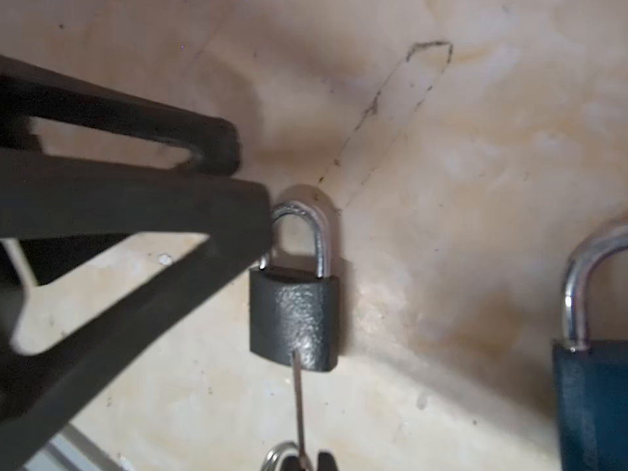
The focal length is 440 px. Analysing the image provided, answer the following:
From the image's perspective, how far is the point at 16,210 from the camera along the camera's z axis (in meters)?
0.070

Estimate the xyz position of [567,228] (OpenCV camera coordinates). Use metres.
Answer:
(0.064, -0.002, 0.113)

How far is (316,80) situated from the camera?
139 millimetres

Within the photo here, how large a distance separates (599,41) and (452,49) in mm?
33

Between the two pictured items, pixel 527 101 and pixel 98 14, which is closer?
pixel 527 101

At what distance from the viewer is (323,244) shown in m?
0.139

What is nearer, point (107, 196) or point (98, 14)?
point (107, 196)

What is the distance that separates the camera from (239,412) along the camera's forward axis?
17.1 centimetres

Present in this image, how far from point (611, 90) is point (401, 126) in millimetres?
50

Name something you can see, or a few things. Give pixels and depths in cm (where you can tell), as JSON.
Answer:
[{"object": "small black padlock", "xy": [295, 320], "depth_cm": 14.0}, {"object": "key", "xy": [298, 402]}, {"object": "counter", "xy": [548, 90], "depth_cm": 11.1}]

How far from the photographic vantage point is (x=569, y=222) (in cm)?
11.2

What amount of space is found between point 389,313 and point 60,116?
0.110 m

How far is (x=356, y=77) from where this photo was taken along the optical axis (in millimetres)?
133

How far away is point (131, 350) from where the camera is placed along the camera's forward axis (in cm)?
9.4

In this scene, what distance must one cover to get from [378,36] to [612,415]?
0.354 feet

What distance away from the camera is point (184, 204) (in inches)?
3.41

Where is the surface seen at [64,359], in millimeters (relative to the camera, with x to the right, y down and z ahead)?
(-52, 24, 90)

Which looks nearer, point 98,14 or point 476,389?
point 476,389
